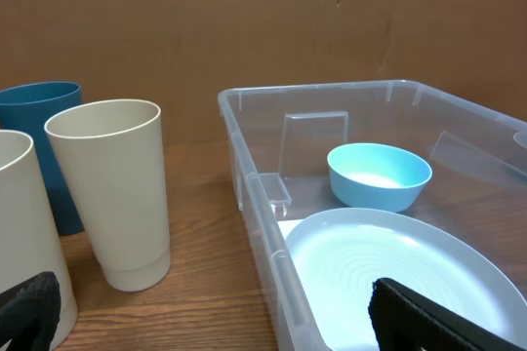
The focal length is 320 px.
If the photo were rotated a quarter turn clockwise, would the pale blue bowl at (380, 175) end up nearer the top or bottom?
bottom
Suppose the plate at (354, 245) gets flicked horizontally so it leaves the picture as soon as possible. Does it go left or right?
right
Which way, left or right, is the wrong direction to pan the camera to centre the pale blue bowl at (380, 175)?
left
